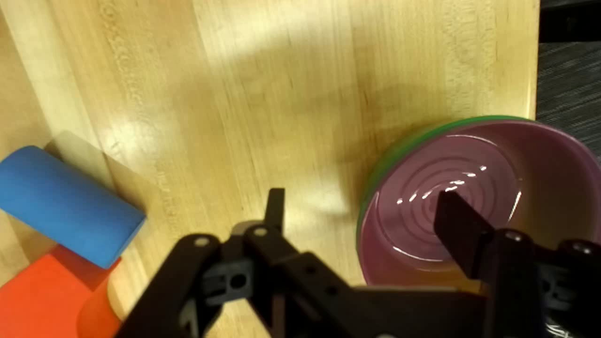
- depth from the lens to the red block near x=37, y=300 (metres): 0.211
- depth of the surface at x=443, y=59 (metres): 0.196
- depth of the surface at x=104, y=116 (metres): 0.210
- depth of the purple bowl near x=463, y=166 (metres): 0.208
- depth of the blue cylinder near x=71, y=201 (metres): 0.198
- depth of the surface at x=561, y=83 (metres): 1.103
